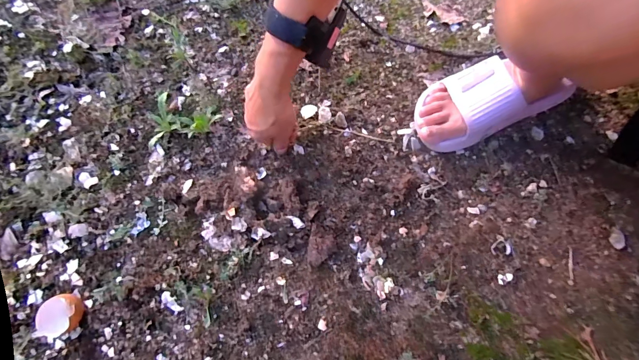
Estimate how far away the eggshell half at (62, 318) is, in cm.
43.0
